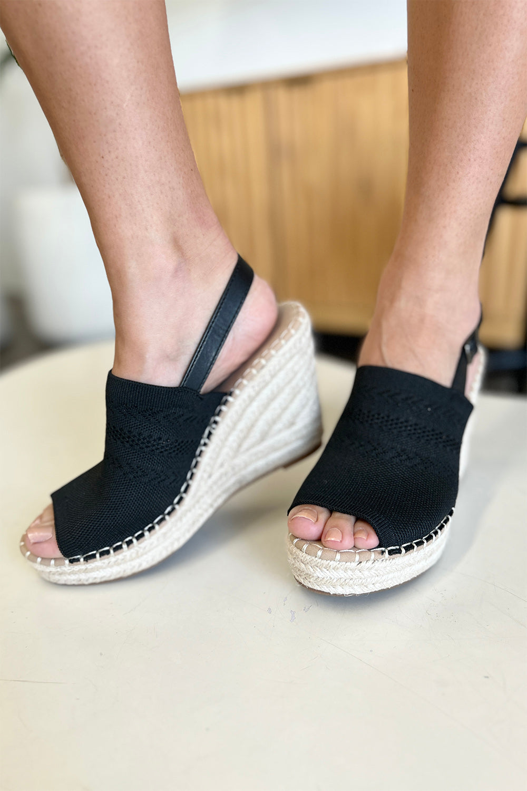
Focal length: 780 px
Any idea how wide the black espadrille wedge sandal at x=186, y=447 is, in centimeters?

Roughly 10.5 centimeters.

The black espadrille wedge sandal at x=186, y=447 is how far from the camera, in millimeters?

I'd estimate 479 millimeters.

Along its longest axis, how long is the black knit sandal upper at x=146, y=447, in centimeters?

Approximately 20.2 centimeters.

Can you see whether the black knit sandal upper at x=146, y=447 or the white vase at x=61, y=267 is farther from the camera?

the white vase

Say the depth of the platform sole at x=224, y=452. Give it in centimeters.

Close to 50.3 centimeters.

